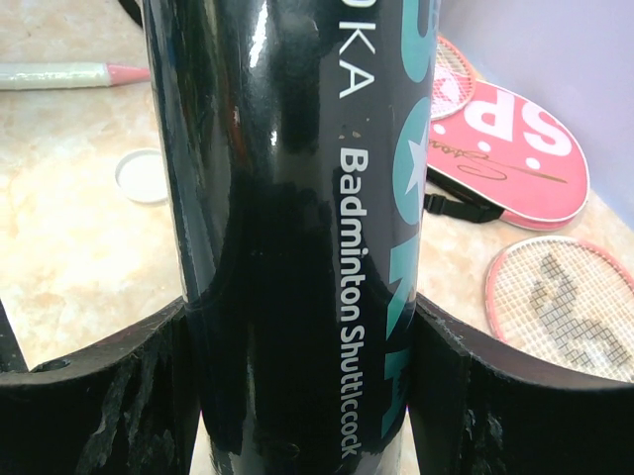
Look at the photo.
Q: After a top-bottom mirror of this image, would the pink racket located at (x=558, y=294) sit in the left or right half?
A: Right
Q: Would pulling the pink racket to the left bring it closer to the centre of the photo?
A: Yes
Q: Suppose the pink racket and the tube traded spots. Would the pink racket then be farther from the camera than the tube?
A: No
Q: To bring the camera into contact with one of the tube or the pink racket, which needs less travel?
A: The tube
